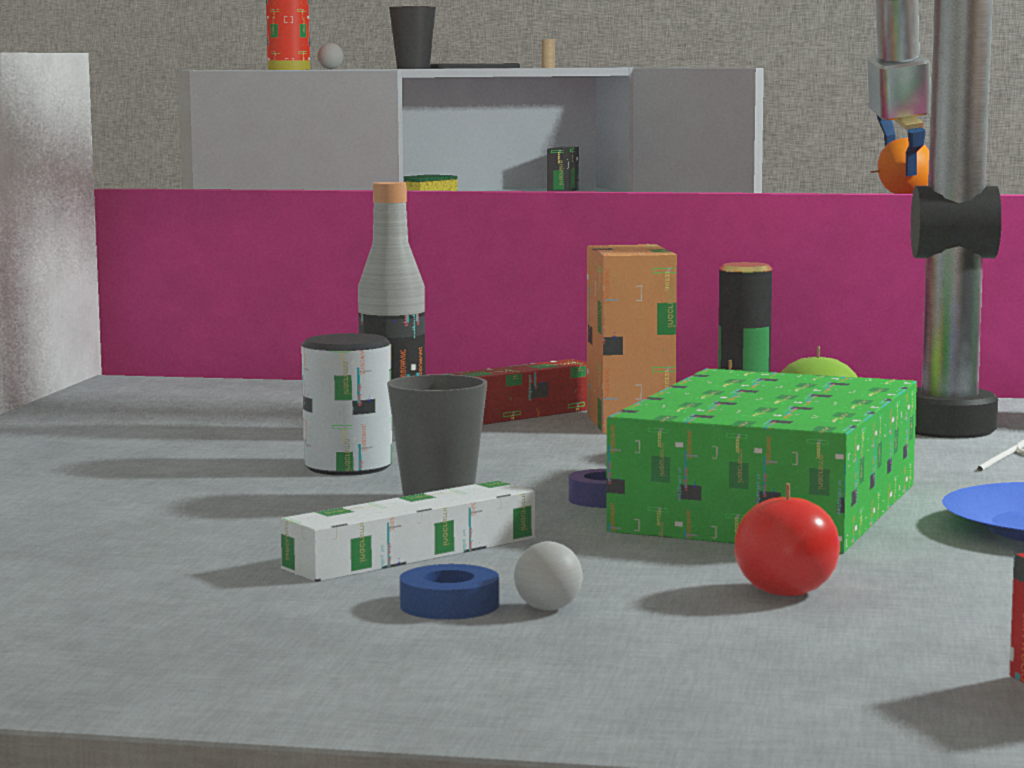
1. Which is the closer of the two, the ball located at (548, 576) or the cup located at (437, 430)?
the ball
2. The ball located at (548, 576) less wide than 0.07 m? True or false?
true
